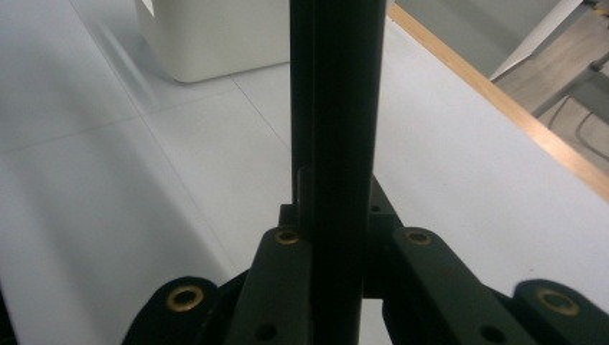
closer: the white bin at pixel [208, 36] or the spot at [560, 187]	the white bin at pixel [208, 36]
closer: the spot at [428, 204] or the spot at [387, 94]	the spot at [428, 204]
closer: the spot at [98, 328] or the spot at [72, 134]	the spot at [98, 328]
closer: the spot at [490, 84] or the spot at [229, 203]	the spot at [229, 203]
est. distance the spot at [229, 203] to the white bin at pixel [208, 36]	13 cm
Distance (the spot at [387, 94], the spot at [428, 204])	14 cm
